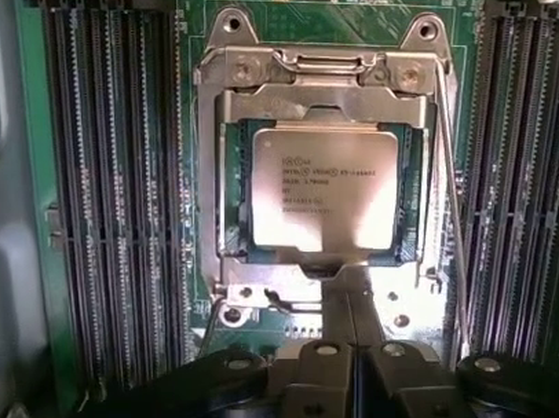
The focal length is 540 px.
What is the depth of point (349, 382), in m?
0.094
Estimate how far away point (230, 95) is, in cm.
15.5
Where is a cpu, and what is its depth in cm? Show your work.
Pixel: (324, 191)
Opposite edges: (251, 186), (397, 191)
Size in pixels = sqrt((397 - 251)^2 + (191 - 186)^2) = 146 px
Real size ≈ 4.3 cm
Distance = focal length * real size / size in pixels = 540 * 4.3 / 146 = 15.9 cm
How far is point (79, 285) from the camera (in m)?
0.177
